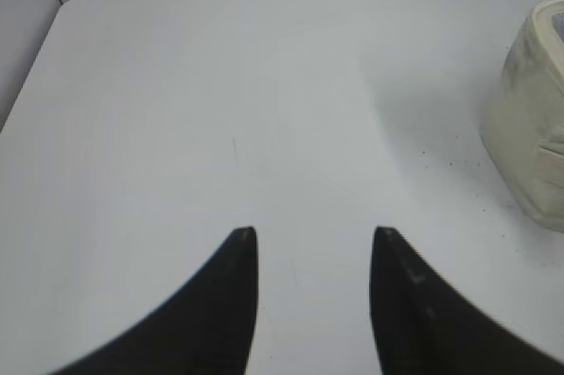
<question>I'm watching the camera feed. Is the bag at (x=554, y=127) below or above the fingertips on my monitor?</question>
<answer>In the image, the bag at (x=554, y=127) is above the fingertips.</answer>
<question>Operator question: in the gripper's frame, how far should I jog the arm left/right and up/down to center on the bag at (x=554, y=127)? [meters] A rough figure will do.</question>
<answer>Go 0.18 meters right and 0.04 meters down.</answer>
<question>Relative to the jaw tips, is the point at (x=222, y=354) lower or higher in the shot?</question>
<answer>In the shot, the point at (x=222, y=354) appears lower than the jaw tips.</answer>
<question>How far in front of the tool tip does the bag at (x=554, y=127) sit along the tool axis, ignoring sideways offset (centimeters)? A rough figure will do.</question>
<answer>Approximately 22 centimeters.</answer>
